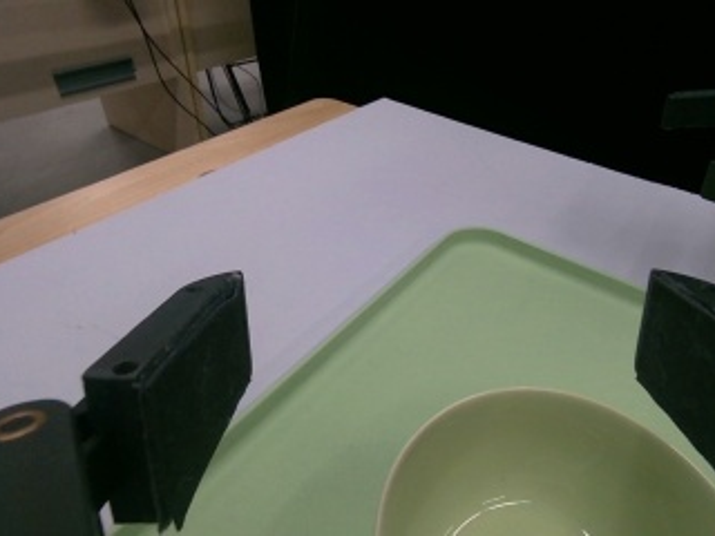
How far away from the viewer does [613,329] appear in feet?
0.996

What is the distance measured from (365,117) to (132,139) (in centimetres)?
145.6

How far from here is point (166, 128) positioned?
61.63 inches

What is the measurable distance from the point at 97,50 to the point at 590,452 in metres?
1.418

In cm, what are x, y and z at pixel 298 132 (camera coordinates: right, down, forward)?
(-6.7, -15.6, 56.1)

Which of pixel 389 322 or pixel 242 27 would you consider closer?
pixel 389 322

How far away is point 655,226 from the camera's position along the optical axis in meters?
0.402

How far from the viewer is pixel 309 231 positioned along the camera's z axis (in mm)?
385

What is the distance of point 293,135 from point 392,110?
0.417ft

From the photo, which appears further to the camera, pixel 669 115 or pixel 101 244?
pixel 101 244

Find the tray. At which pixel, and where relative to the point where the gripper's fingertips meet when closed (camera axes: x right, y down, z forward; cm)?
(454, 280), offset (5.1, 0.2, 22.8)

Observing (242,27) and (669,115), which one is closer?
(669,115)

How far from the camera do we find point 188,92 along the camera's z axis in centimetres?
145.8

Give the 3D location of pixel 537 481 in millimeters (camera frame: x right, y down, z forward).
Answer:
(77, 92, 202)

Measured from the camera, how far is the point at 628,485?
7.01 inches

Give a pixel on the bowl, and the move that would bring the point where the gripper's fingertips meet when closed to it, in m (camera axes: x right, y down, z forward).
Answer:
[555,470], offset (0.065, 0.078, 0.086)

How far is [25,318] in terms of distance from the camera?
0.994 ft

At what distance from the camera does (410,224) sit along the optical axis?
39.5 centimetres

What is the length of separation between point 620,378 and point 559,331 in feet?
0.148
